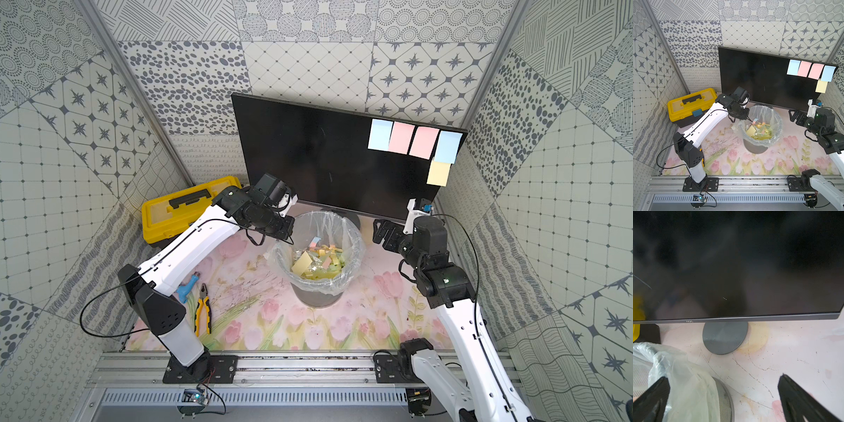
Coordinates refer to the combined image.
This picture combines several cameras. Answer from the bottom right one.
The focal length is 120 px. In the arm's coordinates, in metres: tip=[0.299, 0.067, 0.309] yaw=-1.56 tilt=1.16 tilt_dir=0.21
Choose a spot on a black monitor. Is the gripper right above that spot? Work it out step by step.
Black monitor: at (719, 265)
Where the gripper would land: (770, 401)
Gap right in the picture ≈ 0.001 m
Gap up in the picture ≈ 0.133 m
Picture right, in the arm's axes = (cos(yaw), sin(yaw)) = (cos(-1.56), sin(-1.56)) = (0.011, -1.000)
Picture up, in the arm's axes = (-sin(yaw), cos(yaw)) = (1.000, 0.011)
Move = gap right × picture right + gap up × picture up = 0.001 × (0.011, -1.000) + 0.133 × (1.000, 0.011) = (0.133, 0.000) m
New position = tip + move = (0.299, 0.067) + (0.133, 0.000) = (0.432, 0.067) m
Length of the move = √(0.133² + 0.000²) = 0.133 m
Lined up (within 0.02 m)? 0.133 ≥ 0.02, so no
